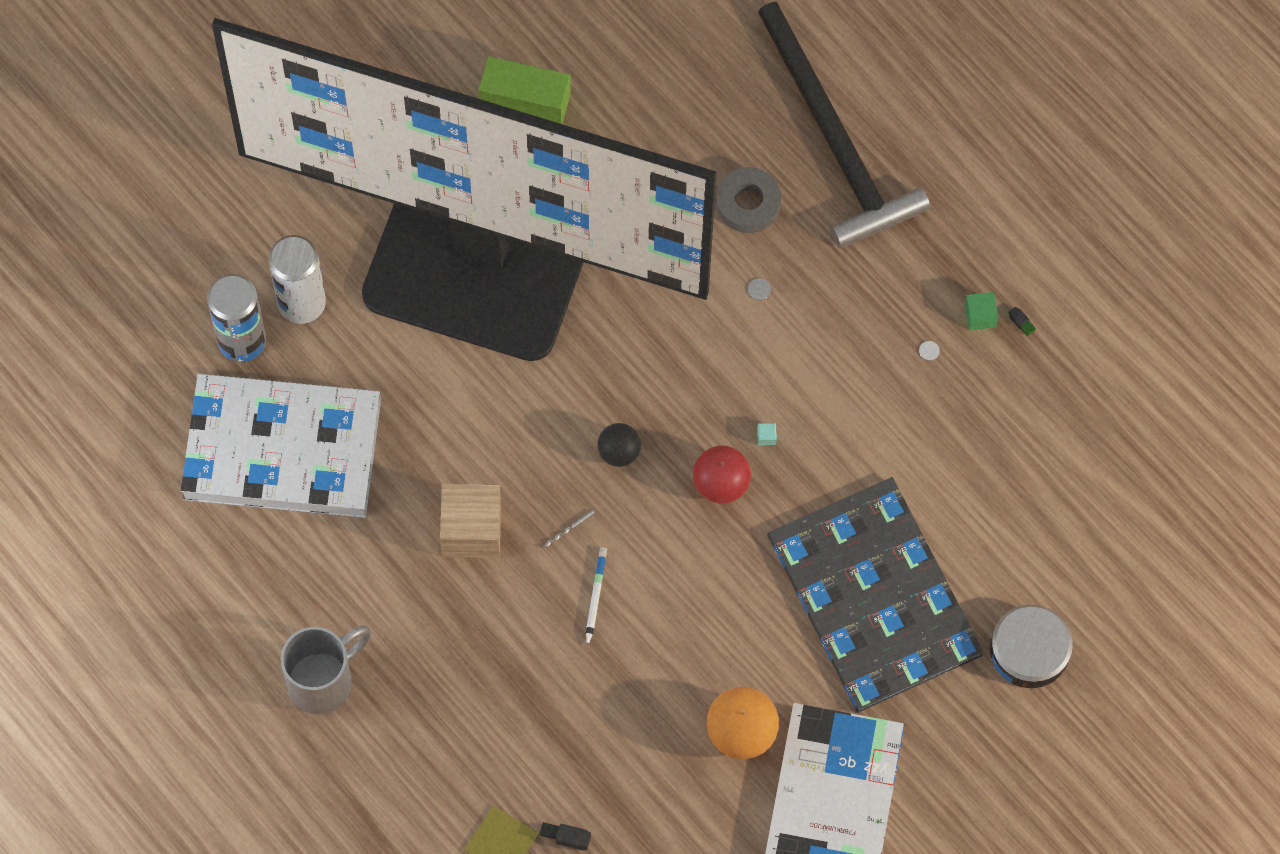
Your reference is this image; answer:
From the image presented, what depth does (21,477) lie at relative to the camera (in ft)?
14.388

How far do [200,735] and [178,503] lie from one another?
260mm

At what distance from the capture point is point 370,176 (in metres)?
4.307

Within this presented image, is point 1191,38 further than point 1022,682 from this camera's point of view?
Yes

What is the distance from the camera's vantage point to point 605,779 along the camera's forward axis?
4.277m

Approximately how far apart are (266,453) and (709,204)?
60.5cm

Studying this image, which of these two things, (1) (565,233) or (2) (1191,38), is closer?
(1) (565,233)

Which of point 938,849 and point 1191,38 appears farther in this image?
point 1191,38

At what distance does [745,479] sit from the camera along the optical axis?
434.6cm

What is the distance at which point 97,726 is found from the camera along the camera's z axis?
4.292m

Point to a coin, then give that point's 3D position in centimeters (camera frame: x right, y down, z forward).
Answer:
(759,289), at (13.1, -15.1, 446.5)

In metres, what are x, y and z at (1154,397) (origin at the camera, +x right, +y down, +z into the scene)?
(0.560, -0.032, 4.428)

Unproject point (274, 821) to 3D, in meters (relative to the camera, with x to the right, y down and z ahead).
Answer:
(-0.383, 0.413, 4.259)

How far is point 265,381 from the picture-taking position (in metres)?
4.395

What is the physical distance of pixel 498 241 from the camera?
14.399 ft

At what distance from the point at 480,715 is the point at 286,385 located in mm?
420

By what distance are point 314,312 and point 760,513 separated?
533mm

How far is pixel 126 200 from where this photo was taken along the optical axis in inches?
177.03
